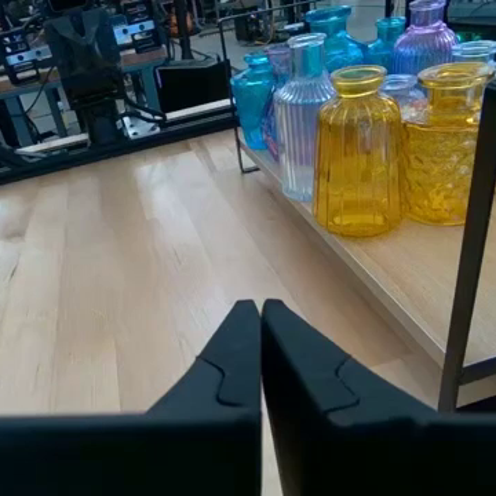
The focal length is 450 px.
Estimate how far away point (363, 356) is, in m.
0.29
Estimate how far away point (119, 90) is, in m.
0.68
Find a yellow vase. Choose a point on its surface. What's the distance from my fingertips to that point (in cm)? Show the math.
Where the fingertips would meet: pixel (255, 324), depth ≈ 10.9 cm
Yellow vase: pixel (357, 211), depth ≈ 32.1 cm
Ahead = object depth − fingertip depth = 32.1 − 10.9 = 21.2 cm
Right of the fingertips ≈ 9.4 cm
Down from the fingertips ≈ -4.5 cm
Straight-line distance = √(ahead² + right² + down²) = √(21.2² + 9.4² + (-4.5)²) = 23.6 cm
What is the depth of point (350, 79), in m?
0.29
